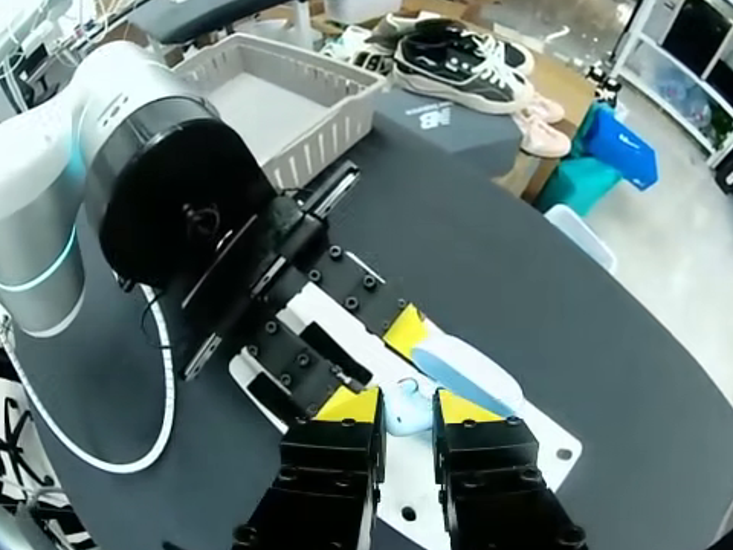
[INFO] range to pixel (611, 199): 124.7 cm
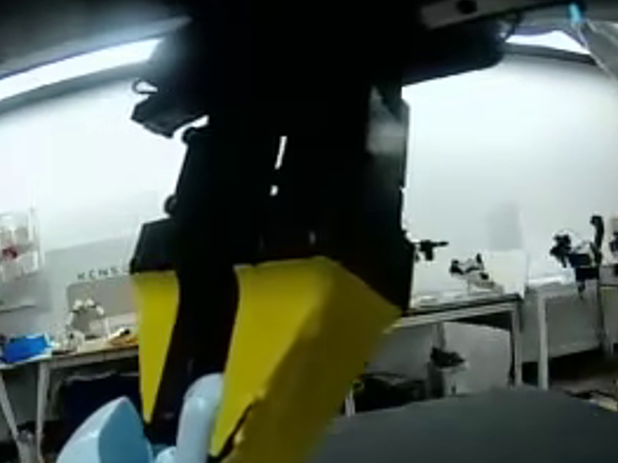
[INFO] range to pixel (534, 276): 308.2 cm
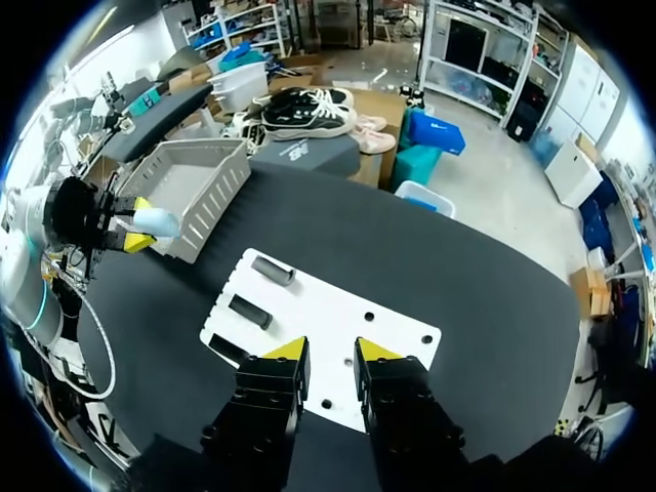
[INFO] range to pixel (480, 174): 136.6 cm
